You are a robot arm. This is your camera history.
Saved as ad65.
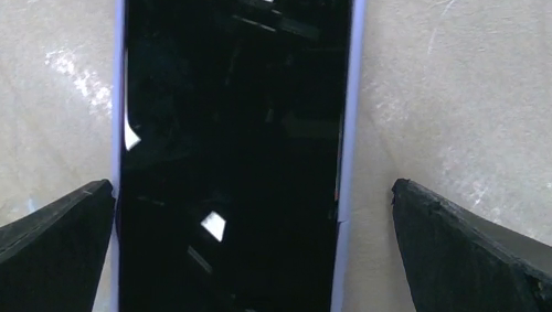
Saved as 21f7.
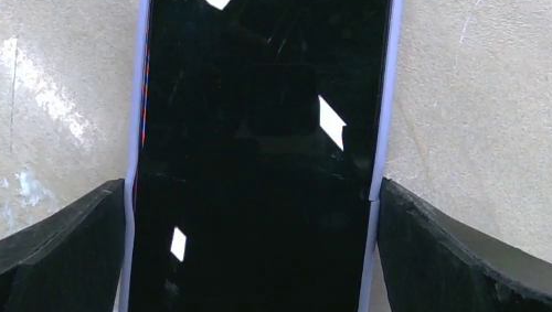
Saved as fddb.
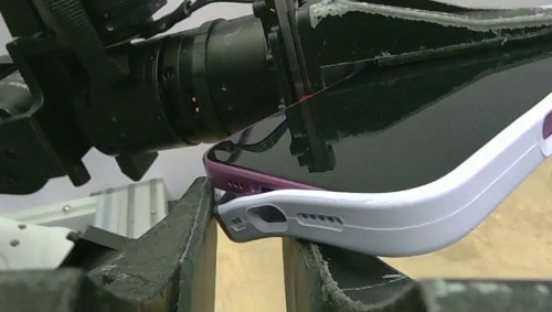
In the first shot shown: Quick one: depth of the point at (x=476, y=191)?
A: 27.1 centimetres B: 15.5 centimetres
B
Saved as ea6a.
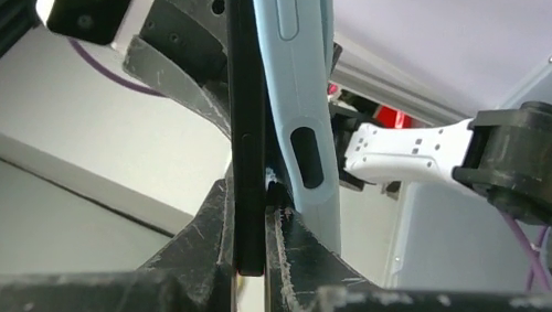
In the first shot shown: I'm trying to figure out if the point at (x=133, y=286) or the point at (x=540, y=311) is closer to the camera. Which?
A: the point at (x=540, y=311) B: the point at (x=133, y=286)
A
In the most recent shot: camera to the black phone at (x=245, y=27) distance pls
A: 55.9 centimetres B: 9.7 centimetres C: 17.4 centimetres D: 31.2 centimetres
B
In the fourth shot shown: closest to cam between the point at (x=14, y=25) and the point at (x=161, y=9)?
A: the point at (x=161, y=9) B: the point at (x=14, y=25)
A
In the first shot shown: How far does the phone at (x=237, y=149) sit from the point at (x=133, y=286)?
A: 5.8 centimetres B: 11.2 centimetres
A
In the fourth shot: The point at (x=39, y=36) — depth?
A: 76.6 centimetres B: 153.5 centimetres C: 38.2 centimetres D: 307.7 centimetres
D
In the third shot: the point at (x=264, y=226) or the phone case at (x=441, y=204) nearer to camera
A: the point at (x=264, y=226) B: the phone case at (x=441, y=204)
B
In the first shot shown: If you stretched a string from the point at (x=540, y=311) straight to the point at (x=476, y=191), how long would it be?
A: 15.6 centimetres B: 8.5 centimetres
B
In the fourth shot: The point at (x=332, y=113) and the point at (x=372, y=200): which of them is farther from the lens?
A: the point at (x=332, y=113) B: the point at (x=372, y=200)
B
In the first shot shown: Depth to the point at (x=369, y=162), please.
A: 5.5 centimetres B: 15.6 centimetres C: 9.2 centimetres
B
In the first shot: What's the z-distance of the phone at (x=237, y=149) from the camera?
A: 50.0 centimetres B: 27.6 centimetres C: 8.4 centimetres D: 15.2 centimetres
D
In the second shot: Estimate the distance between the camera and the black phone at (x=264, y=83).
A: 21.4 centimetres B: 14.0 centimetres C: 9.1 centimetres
B
